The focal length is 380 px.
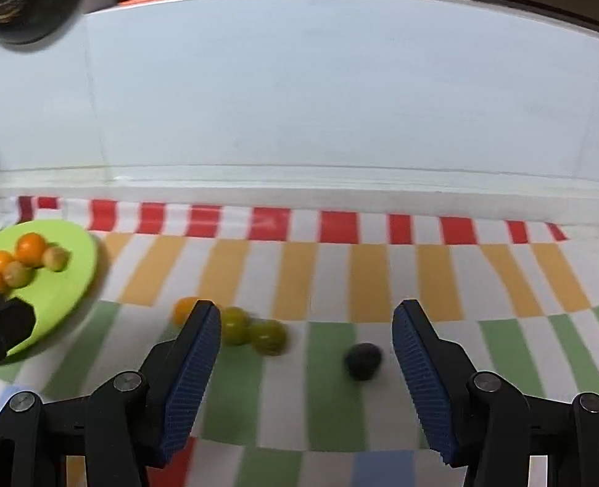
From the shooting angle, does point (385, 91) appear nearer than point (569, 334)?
No

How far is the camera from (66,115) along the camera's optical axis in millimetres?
379

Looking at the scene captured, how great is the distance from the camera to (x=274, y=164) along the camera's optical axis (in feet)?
1.346

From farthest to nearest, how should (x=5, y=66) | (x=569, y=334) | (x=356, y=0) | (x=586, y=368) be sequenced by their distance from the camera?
1. (x=5, y=66)
2. (x=356, y=0)
3. (x=569, y=334)
4. (x=586, y=368)

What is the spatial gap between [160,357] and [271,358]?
0.658 ft

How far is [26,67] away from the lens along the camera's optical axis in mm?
340

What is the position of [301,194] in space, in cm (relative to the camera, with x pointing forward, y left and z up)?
(41.2, -0.3, 5.4)

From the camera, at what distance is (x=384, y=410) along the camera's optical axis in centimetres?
24.3

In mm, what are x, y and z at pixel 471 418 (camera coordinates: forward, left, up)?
(70, -37, -39)

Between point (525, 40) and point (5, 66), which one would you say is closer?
point (525, 40)

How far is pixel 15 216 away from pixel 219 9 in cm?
40.1

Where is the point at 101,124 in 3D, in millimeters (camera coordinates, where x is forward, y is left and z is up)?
(387, 234, 133)

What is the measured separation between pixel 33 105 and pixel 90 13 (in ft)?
0.487

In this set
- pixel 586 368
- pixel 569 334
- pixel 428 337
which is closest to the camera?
pixel 428 337

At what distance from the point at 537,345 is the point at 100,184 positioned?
0.501 m

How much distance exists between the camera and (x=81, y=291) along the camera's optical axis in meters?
0.305

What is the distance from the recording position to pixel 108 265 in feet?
1.200

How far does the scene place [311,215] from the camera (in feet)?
1.367

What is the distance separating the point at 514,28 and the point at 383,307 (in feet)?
1.022

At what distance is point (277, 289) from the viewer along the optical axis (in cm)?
34.5

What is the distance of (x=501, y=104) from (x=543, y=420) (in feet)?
1.246

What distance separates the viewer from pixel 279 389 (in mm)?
260

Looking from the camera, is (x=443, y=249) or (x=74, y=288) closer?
(x=74, y=288)
